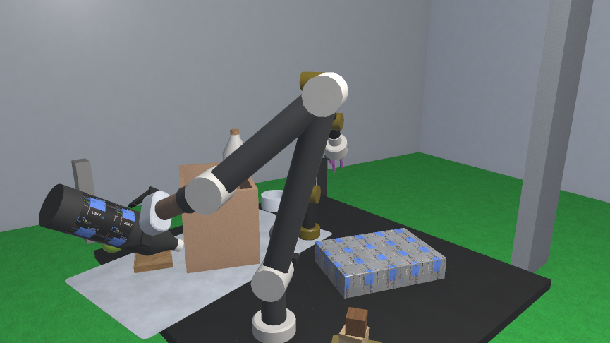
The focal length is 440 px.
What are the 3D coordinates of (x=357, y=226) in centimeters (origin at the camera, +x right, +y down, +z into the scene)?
(17.6, 18.4, 148.0)

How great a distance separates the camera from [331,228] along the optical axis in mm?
1463

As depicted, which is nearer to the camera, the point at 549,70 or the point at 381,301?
the point at 381,301

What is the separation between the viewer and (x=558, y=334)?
6.467 feet

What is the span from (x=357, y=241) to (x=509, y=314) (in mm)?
411

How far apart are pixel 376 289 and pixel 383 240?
182 mm

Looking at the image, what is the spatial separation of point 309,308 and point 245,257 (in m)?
0.269

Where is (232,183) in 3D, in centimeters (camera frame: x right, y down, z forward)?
(-13.0, 2.2, 78.5)

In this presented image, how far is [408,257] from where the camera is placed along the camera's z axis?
44.91 inches

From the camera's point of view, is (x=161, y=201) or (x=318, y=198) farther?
(x=318, y=198)

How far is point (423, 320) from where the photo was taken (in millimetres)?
982

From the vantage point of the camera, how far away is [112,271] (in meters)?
1.185

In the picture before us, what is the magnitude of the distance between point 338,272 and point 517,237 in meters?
1.725

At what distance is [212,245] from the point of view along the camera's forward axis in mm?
1174

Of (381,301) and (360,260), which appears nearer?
(381,301)

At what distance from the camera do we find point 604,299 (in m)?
2.241

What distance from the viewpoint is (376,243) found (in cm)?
122.0
